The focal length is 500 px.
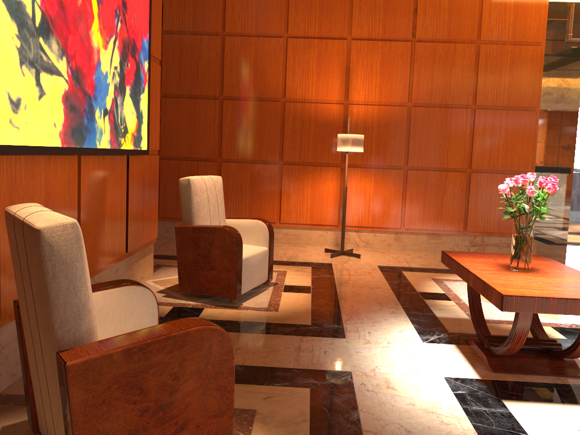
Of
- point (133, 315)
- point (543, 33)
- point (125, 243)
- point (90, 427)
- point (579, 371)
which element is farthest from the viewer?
point (543, 33)

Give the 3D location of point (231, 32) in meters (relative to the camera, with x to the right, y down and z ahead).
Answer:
(-0.74, -2.09, 6.38)

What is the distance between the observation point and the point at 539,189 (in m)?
2.98

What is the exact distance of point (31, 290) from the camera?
162 cm

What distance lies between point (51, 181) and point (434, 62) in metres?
5.00

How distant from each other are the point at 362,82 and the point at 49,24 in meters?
4.44

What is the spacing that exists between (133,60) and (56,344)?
2624 mm

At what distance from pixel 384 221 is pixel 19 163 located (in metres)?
4.82

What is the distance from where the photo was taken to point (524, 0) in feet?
20.3

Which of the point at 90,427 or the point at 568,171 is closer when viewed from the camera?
the point at 90,427

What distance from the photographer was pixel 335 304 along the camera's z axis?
401 cm

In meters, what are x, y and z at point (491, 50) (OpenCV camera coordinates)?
(2.51, -1.83, 6.25)

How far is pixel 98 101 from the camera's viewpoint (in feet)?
10.1

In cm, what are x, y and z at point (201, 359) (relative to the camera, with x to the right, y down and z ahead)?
(-30, 54, 168)

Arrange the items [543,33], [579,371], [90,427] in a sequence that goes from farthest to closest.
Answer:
[543,33] → [579,371] → [90,427]

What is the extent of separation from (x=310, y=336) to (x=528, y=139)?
14.7 ft

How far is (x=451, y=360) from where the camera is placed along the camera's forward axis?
2980 mm

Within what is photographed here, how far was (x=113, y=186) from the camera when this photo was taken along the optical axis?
3543 mm

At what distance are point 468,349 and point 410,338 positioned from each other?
362 mm

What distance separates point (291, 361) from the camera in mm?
2878

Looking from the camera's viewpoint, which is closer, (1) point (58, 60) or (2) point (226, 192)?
(1) point (58, 60)

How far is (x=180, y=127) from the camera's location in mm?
6497
